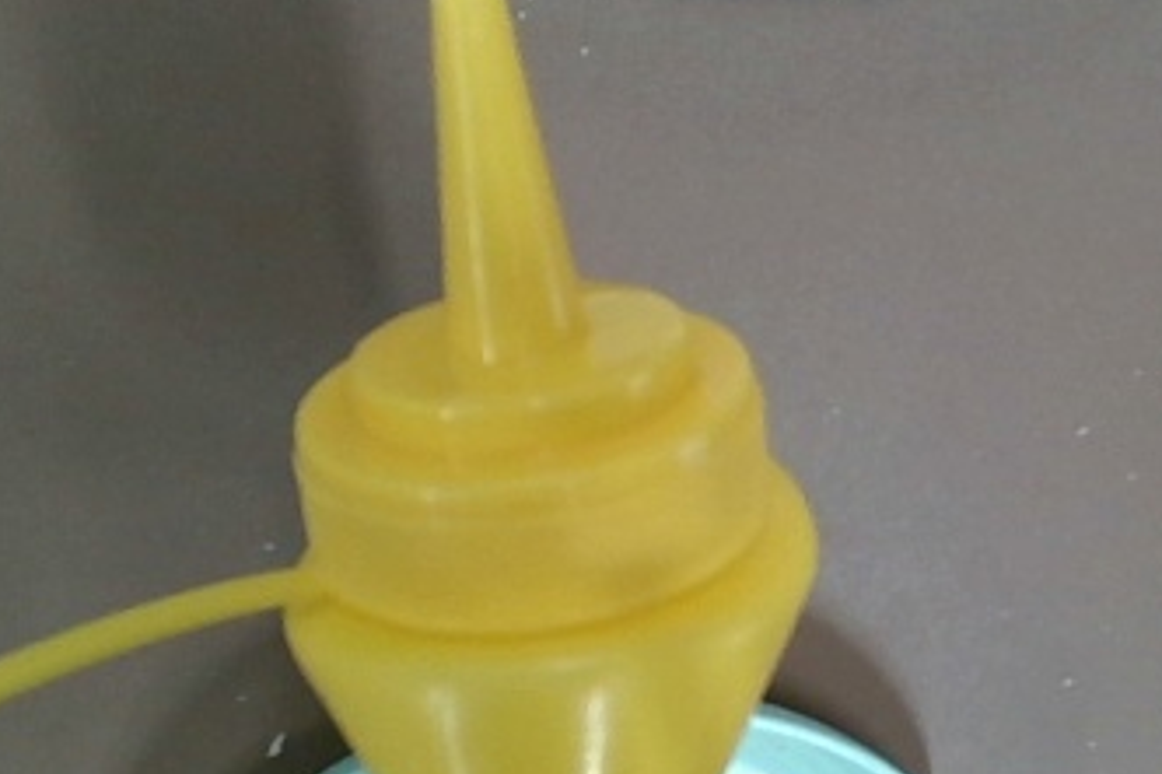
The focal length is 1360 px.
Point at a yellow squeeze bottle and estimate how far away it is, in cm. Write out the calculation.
Position in the image: (561, 537)
Edge pixels: (304, 550), (760, 688)
Size in the image = √((760 - 304)² + (688 - 550)²) = 476 px
Physical size ≈ 3.4 cm
Distance = focal length · physical size / size in the image = 1360 · 3.4 / 476 = 9.7 cm
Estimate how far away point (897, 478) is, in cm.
29.3
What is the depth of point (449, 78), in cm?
22.5
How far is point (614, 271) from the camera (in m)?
0.259
